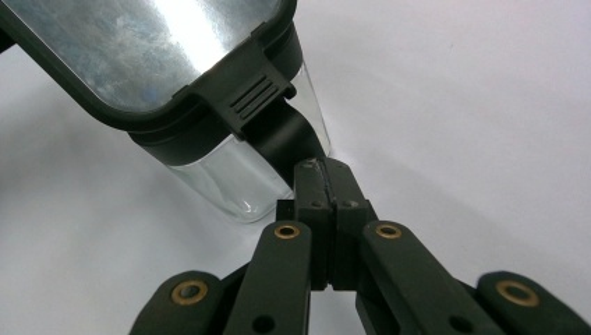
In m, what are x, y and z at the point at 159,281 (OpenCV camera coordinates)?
(-0.075, 0.063, 0.167)

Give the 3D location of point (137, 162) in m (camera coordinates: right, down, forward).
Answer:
(-0.116, -0.003, 0.223)

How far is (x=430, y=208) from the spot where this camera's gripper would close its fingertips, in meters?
0.07

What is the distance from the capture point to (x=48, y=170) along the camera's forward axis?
24.9 cm

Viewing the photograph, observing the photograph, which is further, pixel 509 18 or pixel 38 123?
pixel 38 123

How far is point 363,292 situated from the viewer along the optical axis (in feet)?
0.24

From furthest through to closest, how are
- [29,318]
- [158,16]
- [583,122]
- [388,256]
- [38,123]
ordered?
1. [38,123]
2. [29,318]
3. [583,122]
4. [158,16]
5. [388,256]

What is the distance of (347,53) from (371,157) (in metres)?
0.09

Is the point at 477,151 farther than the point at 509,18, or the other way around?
the point at 509,18

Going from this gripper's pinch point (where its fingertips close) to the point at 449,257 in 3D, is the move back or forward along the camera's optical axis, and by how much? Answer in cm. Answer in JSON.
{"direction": "forward", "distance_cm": 2.1}

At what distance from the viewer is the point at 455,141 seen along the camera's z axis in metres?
0.16

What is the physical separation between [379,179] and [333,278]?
9.4 centimetres

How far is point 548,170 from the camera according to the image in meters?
0.14

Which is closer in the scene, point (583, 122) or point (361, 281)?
point (361, 281)

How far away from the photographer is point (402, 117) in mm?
178

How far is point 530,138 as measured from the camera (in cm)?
15.0

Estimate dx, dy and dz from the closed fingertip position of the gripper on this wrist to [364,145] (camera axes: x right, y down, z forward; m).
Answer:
(0.031, -0.019, 0.062)

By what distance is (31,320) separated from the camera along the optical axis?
0.18 metres

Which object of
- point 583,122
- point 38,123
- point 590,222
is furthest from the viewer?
point 38,123

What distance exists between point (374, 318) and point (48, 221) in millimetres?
249

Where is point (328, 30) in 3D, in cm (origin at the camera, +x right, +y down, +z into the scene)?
(2.6, -10.8, 23.9)

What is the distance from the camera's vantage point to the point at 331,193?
8.1cm

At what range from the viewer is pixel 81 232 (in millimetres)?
203

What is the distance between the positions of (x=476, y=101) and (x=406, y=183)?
65 millimetres

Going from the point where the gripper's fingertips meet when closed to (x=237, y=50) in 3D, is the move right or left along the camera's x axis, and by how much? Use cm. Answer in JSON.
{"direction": "left", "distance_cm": 2.8}

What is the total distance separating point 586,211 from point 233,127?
15.0cm

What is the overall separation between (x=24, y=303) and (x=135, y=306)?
0.08 metres
